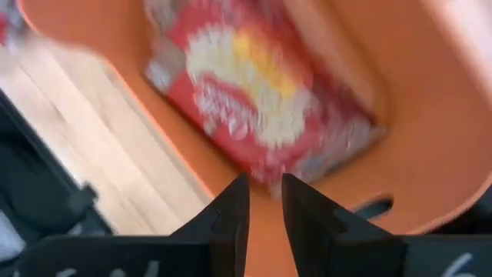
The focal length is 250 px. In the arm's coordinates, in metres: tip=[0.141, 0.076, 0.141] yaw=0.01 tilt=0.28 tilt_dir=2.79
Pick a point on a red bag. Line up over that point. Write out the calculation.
Red bag: pixel (254, 100)
Going straight down, the gripper lands at: (291, 127)
Error right in the picture ≈ -0.034 m
Error up in the picture ≈ 0.022 m
Picture right, in the arm's axes = (cos(yaw), sin(yaw)) = (cos(0.01), sin(0.01)) = (1.000, 0.010)
Picture up, in the arm's axes = (-sin(yaw), cos(yaw)) = (-0.010, 1.000)
Move = error right × picture right + error up × picture up = -0.034 × (1.000, 0.010) + 0.022 × (-0.010, 1.000) = (-0.034, 0.022) m
Goal = tip + move = (0.141, 0.076) + (-0.034, 0.022) = (0.107, 0.098) m
Distance to move = √((-0.034)² + 0.022²) = 0.040 m
Lined up to begin with (within 0.02 m)? 0.040 ≥ 0.02, so no
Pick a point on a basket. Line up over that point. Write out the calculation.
Basket: pixel (430, 154)
Going straight down, the gripper lands at: (291, 127)
Error right in the picture ≈ 0.097 m
Error up in the picture ≈ -0.007 m
Picture right, in the arm's axes = (cos(yaw), sin(yaw)) = (cos(0.01), sin(0.01)) = (1.000, 0.010)
Picture up, in the arm's axes = (-sin(yaw), cos(yaw)) = (-0.010, 1.000)
Move = error right × picture right + error up × picture up = 0.097 × (1.000, 0.010) + (-0.007) × (-0.010, 1.000) = (0.097, -0.006) m
Goal = tip + move = (0.141, 0.076) + (0.097, -0.006) = (0.238, 0.070) m
Distance to move = √(0.097² + (-0.006)²) = 0.097 m
Lined up to begin with (within 0.02 m)? 0.097 ≥ 0.02, so no
